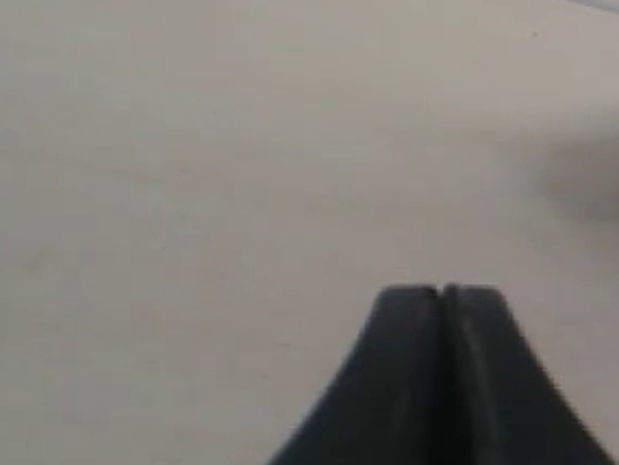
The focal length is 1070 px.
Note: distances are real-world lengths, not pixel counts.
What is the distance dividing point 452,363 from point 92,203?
331 mm

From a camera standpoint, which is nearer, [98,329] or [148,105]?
[98,329]

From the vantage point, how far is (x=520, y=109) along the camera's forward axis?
554 mm

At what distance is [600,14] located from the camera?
0.683 meters

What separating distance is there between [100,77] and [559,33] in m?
0.298

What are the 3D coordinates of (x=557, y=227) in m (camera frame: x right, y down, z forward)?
(0.112, -0.002, 0.482)

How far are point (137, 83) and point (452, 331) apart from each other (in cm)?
39.4

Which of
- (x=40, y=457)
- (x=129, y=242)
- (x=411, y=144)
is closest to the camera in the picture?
(x=40, y=457)

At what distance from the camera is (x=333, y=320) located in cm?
40.1

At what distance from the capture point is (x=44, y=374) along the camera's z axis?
0.353 meters

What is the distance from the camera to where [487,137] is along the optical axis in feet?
1.721

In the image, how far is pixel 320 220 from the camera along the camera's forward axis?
0.441 m

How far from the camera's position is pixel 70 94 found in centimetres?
46.4

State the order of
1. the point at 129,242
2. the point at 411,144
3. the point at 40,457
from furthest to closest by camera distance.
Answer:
1. the point at 411,144
2. the point at 129,242
3. the point at 40,457

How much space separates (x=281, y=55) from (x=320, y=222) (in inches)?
4.98

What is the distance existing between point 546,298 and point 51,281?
193 millimetres

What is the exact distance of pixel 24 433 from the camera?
1.099ft

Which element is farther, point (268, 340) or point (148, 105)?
point (148, 105)

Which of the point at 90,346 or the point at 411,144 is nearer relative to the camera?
the point at 90,346

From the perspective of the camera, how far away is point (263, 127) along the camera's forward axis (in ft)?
1.578

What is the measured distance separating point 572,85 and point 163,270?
0.295 m

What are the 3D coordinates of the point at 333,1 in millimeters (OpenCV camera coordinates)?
(12, -130, 595)

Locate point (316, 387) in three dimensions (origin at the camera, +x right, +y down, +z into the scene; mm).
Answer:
(3, 52, 374)
